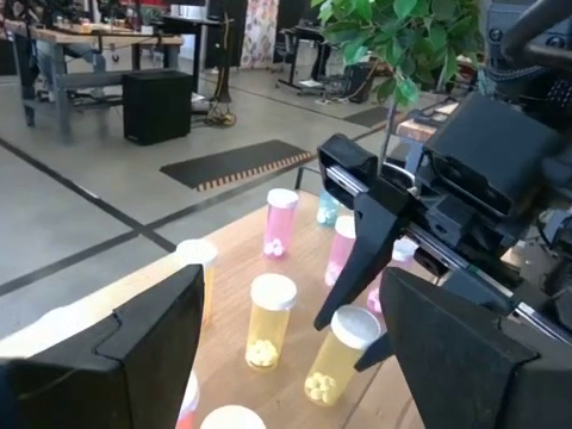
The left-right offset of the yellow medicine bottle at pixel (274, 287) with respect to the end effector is 0.5 centimeters left.
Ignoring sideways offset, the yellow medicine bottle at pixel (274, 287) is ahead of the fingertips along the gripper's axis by 10.4 centimeters.
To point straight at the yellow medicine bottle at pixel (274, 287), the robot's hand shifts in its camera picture down.
